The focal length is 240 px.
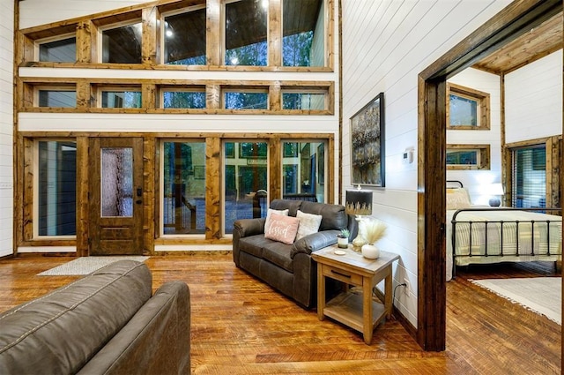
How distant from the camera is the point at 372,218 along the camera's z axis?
9.61 feet

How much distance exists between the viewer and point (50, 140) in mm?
4250

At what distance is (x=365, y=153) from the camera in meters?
3.06

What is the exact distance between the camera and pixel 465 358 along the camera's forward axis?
71.0 inches

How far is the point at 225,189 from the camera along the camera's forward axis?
4.44m

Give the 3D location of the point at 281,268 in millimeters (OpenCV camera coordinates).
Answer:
(-5, 933, 2740)

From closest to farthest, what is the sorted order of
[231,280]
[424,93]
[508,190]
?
[424,93]
[231,280]
[508,190]

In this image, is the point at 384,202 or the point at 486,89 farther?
the point at 486,89

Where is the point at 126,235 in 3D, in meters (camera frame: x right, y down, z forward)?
(-2.71, 0.83, 4.15)

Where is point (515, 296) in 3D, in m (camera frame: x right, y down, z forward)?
(2.60, 1.20, 2.65)

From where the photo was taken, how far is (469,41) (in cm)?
142

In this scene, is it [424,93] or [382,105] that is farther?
[382,105]

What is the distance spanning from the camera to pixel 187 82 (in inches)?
168

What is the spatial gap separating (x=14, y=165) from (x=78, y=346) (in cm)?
525

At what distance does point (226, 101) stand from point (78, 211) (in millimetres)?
3232

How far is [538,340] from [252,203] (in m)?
3.81

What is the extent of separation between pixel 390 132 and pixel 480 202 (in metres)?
4.22

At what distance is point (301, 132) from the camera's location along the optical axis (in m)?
4.31

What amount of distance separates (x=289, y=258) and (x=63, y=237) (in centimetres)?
432

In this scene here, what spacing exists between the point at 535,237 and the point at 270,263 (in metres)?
3.57

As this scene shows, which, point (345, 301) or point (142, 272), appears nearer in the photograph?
point (142, 272)

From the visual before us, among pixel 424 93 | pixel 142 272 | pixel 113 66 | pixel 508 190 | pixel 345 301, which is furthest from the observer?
pixel 508 190

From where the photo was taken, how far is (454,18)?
1566mm
